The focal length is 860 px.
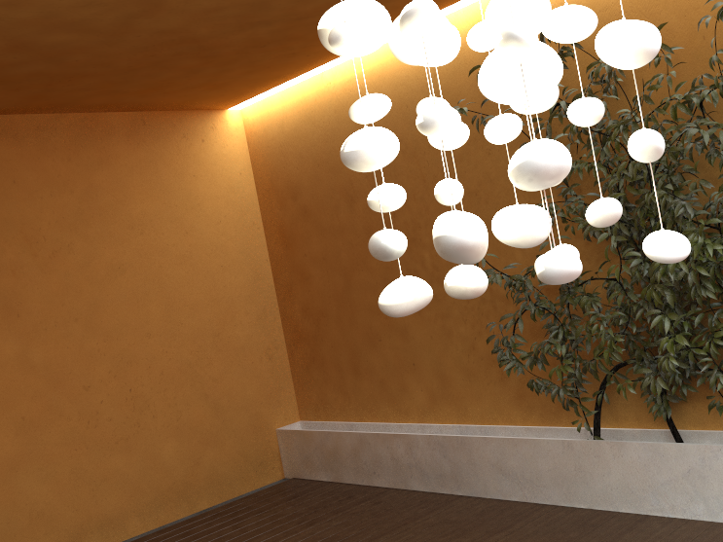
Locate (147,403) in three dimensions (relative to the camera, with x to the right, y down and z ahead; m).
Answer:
(-1.54, 0.95, 6.27)

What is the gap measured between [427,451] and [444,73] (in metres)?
2.44

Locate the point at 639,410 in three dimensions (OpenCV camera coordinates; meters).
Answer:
(1.54, 0.77, 4.72)

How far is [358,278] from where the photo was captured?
6312 millimetres

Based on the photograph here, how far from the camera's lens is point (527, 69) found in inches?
60.9

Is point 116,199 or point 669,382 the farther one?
point 116,199

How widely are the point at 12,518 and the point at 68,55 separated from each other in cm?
294

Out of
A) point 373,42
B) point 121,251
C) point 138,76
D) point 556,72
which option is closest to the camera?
point 556,72

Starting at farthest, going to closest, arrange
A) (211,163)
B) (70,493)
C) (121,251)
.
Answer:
(211,163) > (121,251) > (70,493)

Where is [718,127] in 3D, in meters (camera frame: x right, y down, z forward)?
(1.62, -0.65, 3.87)

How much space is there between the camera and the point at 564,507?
16.0 ft

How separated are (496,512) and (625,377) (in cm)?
112

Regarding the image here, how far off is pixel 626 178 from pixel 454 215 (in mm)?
3011

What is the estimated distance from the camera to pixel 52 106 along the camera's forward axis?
5.86 metres

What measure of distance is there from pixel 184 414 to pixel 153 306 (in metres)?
0.83

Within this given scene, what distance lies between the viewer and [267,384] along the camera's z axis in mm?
6951

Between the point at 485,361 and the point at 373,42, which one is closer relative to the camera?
the point at 373,42

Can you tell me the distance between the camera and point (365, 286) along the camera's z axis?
20.6ft

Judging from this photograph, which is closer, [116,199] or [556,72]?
[556,72]

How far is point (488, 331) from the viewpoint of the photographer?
5.46 m

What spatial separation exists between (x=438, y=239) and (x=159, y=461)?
5266 millimetres

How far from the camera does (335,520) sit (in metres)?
5.50

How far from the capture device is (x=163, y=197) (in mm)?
6545
